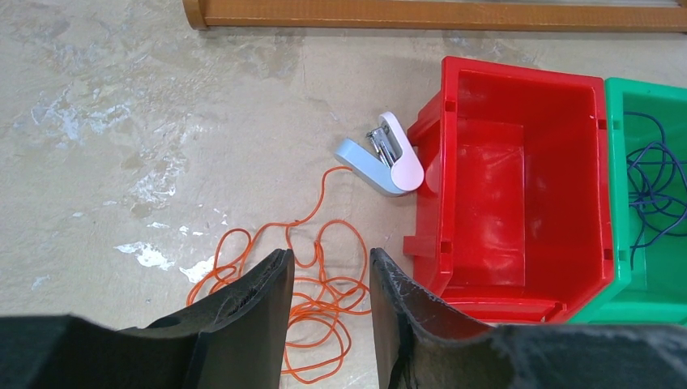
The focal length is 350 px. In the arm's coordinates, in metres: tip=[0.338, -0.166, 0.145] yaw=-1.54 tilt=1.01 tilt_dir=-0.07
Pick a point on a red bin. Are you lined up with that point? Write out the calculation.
Red bin: at (509, 247)
Going straight down, the gripper lands at: (312, 257)
Offset right in the picture ≈ 0.168 m
Offset up in the picture ≈ 0.009 m
Picture right, in the arm's axes = (cos(yaw), sin(yaw)) = (cos(-1.54), sin(-1.54)) = (0.031, -1.000)
Picture up, in the arm's axes = (-sin(yaw), cos(yaw)) = (1.000, 0.031)
Move = offset right × picture right + offset up × picture up = 0.168 × (0.031, -1.000) + 0.009 × (1.000, 0.031) = (0.014, -0.168) m
New position = tip + move = (0.338, -0.166) + (0.014, -0.168) = (0.352, -0.334) m
Length of the move = √(0.014² + (-0.168)²) = 0.169 m
Lined up (within 0.02 m)? 0.169 ≥ 0.02, so no
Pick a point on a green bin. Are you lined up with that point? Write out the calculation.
Green bin: at (642, 297)
Going straight down, the gripper lands at: (312, 257)
Offset right in the picture ≈ 0.265 m
Offset up in the picture ≈ -0.032 m
Picture right, in the arm's axes = (cos(yaw), sin(yaw)) = (cos(-1.54), sin(-1.54)) = (0.031, -1.000)
Picture up, in the arm's axes = (-sin(yaw), cos(yaw)) = (1.000, 0.031)
Move = offset right × picture right + offset up × picture up = 0.265 × (0.031, -1.000) + (-0.032) × (1.000, 0.031) = (-0.024, -0.266) m
New position = tip + move = (0.338, -0.166) + (-0.024, -0.266) = (0.314, -0.432) m
Length of the move = √((-0.024)² + (-0.266)²) = 0.267 m
Lined up (within 0.02 m)? 0.267 ≥ 0.02, so no
